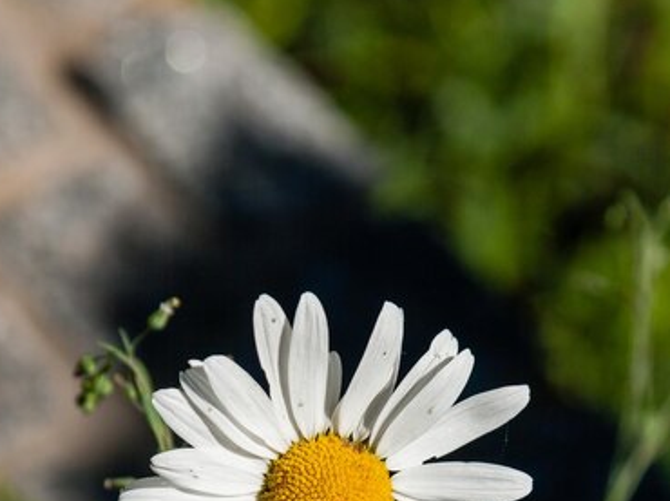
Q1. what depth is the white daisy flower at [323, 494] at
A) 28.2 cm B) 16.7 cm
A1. A

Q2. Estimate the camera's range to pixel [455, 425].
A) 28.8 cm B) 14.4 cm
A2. A

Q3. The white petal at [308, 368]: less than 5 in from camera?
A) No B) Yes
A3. A

